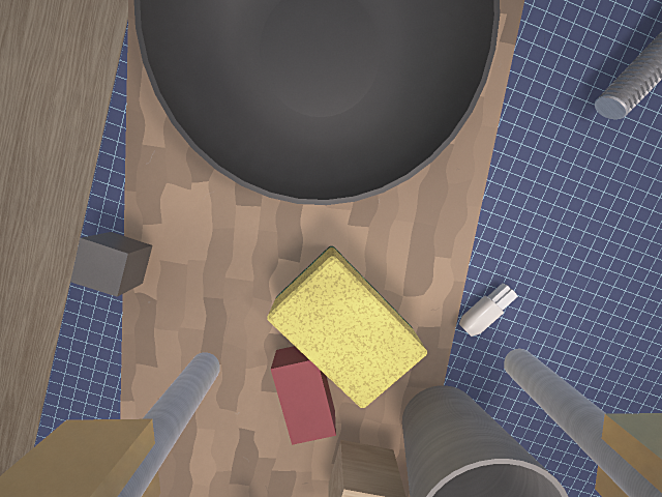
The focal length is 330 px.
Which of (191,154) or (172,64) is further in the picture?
(191,154)

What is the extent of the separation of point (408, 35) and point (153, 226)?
211mm

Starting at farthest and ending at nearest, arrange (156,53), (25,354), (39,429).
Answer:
(25,354)
(39,429)
(156,53)

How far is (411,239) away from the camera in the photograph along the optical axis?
0.773 feet

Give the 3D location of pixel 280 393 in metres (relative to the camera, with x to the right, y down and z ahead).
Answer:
(-0.035, 0.100, 0.226)

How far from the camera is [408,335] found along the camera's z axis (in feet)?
0.678

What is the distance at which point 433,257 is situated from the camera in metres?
0.238

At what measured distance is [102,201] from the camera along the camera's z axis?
227 millimetres

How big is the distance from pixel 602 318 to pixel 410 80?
22.8 centimetres

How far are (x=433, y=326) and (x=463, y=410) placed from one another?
2.29 inches

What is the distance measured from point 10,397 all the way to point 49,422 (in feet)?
4.463

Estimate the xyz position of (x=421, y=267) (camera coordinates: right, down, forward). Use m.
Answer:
(0.066, 0.014, 0.240)

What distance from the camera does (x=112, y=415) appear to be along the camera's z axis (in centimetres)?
25.7

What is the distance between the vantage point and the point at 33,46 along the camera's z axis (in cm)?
97.2

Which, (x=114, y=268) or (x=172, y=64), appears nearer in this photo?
(x=172, y=64)

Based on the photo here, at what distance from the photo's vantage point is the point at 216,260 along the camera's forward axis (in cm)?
23.6

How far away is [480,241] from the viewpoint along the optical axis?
0.779ft
